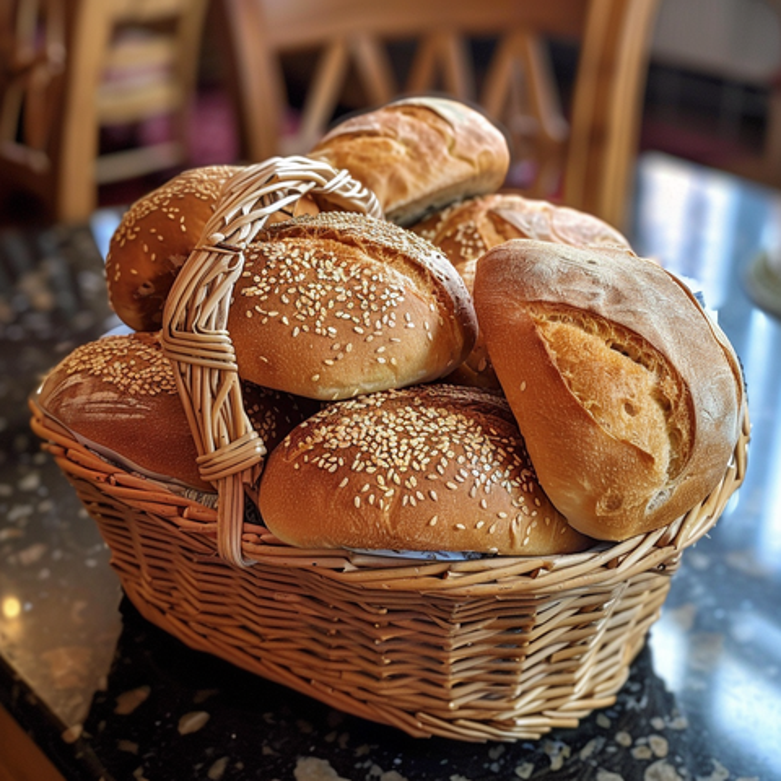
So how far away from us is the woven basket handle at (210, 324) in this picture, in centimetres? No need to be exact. Its depth is about 63 centimetres.
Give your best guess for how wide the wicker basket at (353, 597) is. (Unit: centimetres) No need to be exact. It measures about 31 centimetres.
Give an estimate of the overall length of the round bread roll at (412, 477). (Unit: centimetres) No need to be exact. 15 centimetres, roughly.
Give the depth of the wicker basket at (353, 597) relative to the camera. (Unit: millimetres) 626 millimetres or so.
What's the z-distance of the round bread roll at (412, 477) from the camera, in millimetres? Looks like 615 millimetres.
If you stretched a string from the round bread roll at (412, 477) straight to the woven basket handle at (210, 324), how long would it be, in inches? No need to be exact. About 5 inches apart.
